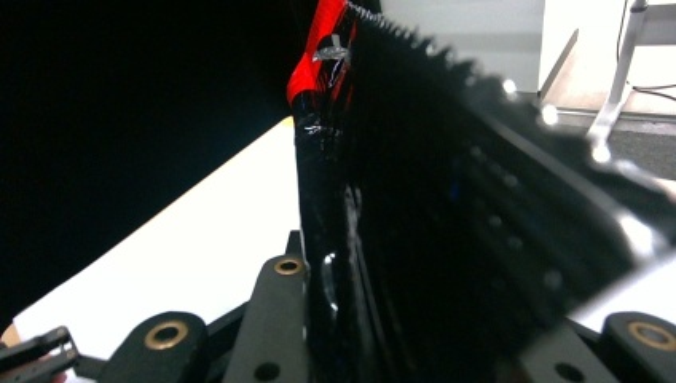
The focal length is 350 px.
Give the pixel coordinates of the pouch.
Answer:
(445,208)

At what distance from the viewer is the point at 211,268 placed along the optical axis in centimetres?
43.3

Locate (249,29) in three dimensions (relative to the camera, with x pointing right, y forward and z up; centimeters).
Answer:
(-35.9, 141.2, 66.1)

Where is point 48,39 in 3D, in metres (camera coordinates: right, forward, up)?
(-0.802, 0.957, 0.422)

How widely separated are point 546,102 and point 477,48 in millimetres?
403

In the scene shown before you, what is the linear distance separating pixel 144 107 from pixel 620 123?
1796 mm

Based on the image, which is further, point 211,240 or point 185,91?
point 185,91

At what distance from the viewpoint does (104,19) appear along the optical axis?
1.038 m

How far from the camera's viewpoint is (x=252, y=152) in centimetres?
64.6

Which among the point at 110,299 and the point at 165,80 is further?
the point at 165,80

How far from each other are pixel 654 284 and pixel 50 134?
134.5cm

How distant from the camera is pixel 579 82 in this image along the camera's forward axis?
5.347 ft

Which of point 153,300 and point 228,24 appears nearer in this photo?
point 153,300

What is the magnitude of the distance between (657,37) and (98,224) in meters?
2.045

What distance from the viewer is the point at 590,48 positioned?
71.98 inches

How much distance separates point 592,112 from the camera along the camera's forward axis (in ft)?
4.757

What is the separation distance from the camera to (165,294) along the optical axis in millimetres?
418

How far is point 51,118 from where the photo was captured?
1003mm
